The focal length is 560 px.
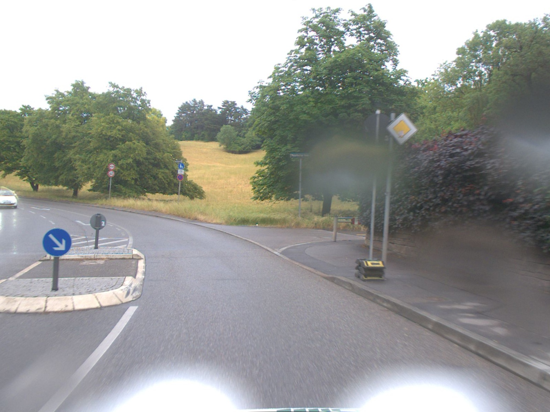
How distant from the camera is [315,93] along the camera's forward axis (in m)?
35.9

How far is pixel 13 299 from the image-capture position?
7877mm

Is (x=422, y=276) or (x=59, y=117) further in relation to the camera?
(x=59, y=117)

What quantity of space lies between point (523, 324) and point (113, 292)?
570 cm

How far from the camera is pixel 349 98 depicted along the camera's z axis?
33777 millimetres

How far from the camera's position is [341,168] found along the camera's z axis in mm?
34519

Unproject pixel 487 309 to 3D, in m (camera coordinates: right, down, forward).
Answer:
(2.76, 1.29, 7.12)

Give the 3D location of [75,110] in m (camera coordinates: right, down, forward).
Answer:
(-22.35, -10.17, 62.78)

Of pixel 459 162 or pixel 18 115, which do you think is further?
pixel 18 115

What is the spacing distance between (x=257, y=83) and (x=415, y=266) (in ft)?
86.5

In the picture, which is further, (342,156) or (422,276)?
(342,156)

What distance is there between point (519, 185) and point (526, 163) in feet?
1.62

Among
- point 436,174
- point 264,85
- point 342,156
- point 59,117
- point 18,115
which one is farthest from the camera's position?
point 18,115

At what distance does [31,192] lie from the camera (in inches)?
2937

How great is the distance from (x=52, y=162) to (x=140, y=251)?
5372cm

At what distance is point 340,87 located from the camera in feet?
113

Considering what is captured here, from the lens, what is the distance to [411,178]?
1342cm

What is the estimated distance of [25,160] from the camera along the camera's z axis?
73005mm

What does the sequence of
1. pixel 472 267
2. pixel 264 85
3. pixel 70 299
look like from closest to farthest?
pixel 70 299 → pixel 472 267 → pixel 264 85

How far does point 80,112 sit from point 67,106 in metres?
1.90

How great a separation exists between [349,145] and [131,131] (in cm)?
3357

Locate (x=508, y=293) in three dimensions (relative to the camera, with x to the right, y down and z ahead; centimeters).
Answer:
(365, 129, 856)

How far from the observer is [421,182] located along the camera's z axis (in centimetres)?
1297
